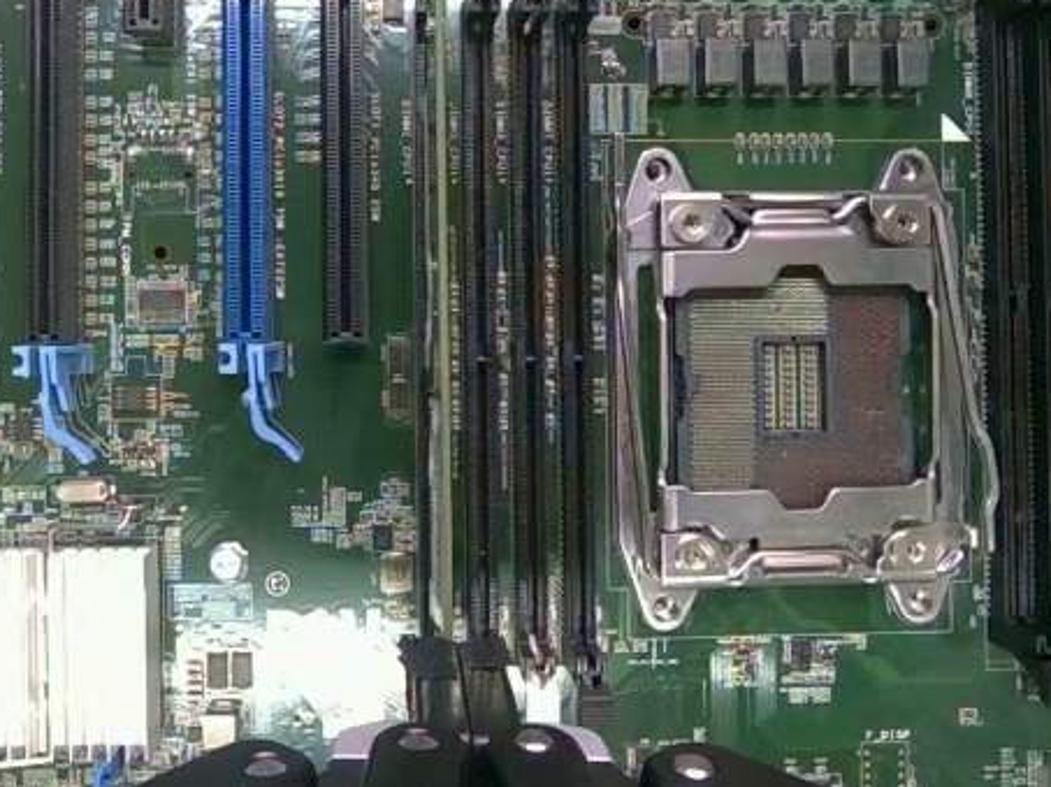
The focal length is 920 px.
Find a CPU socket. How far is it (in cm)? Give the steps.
Location: (799, 423)
Opposite edges: (799, 193), (807, 583)
Apparent span = √((807 - 799)² + (583 - 193)²) = 390 px
Actual span ≈ 8.4 cm
Distance from the camera = focal length · actual span / apparent span = 920 · 8.4 / 390 = 19.8 cm
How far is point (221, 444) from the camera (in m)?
0.20
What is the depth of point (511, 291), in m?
0.20
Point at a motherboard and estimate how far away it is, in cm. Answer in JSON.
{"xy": [305, 214], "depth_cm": 19.8}
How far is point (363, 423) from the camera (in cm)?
19.7
